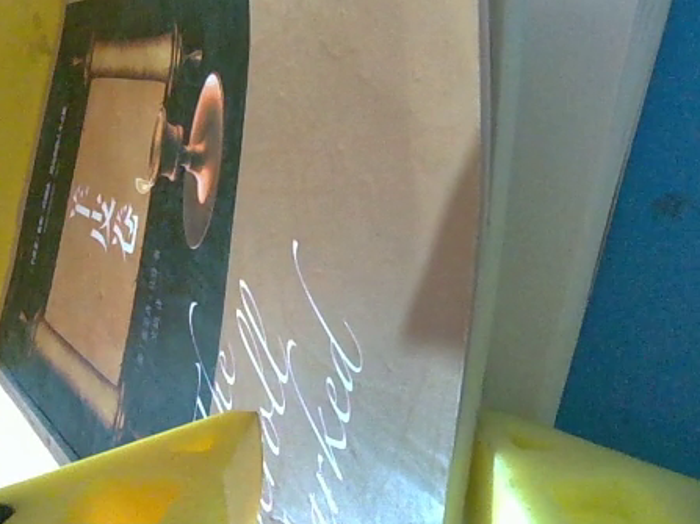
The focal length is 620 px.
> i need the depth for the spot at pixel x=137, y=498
7.4 cm
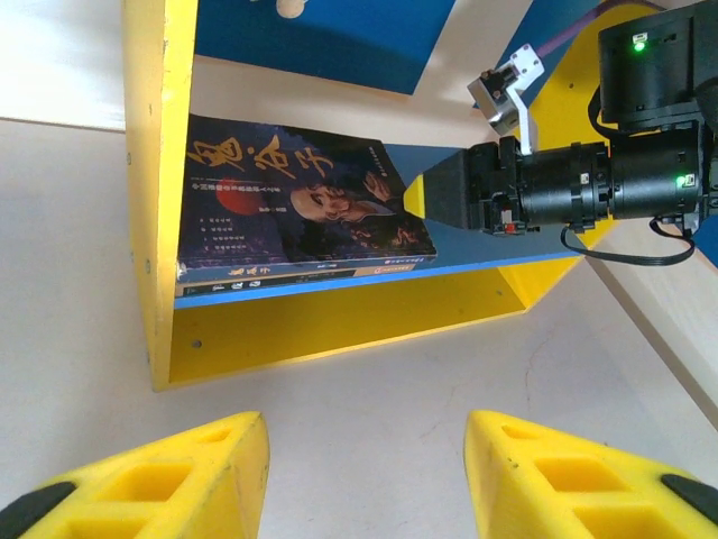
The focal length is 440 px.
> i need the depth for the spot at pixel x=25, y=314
40.9 cm
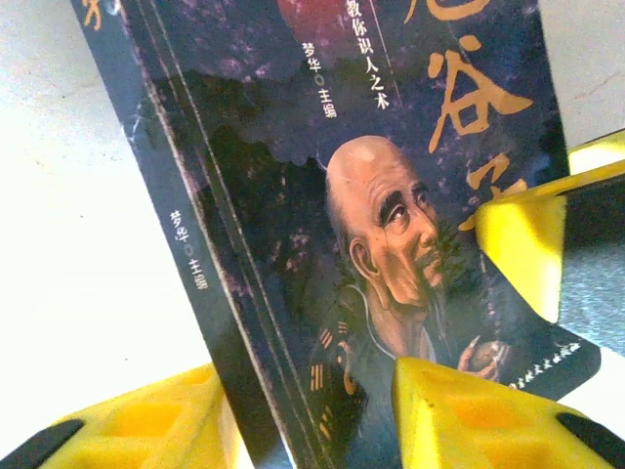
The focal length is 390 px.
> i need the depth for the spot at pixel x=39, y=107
10.1 cm
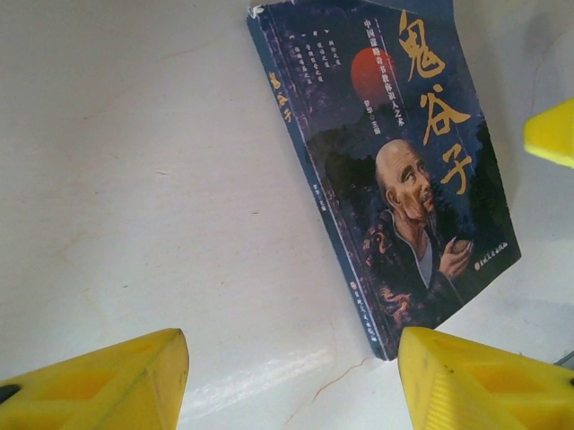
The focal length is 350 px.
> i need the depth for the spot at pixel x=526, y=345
28.5 cm
